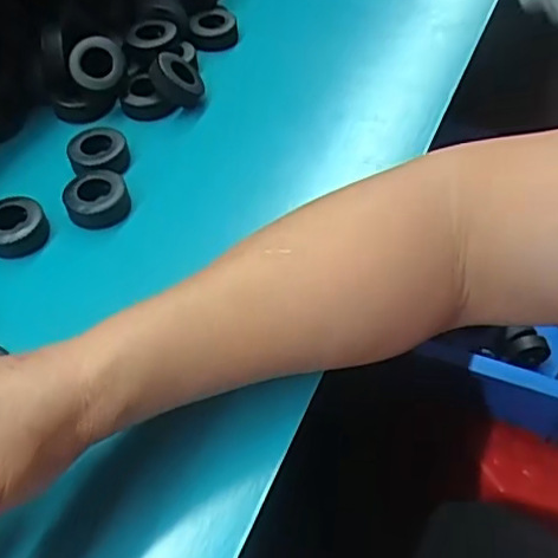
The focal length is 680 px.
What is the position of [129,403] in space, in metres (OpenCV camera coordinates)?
(-0.058, 0.048, 0.264)

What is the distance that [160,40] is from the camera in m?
0.518

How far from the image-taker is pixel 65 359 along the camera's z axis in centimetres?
25.7

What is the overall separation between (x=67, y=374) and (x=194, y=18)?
395 mm

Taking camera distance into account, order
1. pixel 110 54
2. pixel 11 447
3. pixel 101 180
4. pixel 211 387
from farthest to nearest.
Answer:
pixel 110 54 → pixel 101 180 → pixel 211 387 → pixel 11 447

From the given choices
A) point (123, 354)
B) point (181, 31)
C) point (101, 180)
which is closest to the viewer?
point (123, 354)

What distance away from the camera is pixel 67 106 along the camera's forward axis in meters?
0.488

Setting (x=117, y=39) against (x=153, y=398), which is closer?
(x=153, y=398)

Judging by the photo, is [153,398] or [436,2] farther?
[436,2]

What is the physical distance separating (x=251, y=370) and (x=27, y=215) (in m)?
0.202

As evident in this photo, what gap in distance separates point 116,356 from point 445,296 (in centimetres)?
15.4

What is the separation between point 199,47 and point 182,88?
0.263 ft

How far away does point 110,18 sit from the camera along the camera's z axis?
53.7 cm

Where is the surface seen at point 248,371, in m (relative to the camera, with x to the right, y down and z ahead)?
(-0.013, 0.040, 0.295)

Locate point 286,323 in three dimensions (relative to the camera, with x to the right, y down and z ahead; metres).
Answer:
(0.003, 0.019, 0.291)

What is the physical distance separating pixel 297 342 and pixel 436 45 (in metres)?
0.594

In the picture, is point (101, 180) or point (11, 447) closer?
point (11, 447)

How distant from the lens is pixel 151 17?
0.532 m

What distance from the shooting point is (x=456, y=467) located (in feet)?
2.021

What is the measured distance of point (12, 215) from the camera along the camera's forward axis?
0.411m

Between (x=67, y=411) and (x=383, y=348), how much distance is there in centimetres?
14.8

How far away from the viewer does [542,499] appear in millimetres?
579

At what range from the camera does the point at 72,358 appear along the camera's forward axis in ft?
0.846
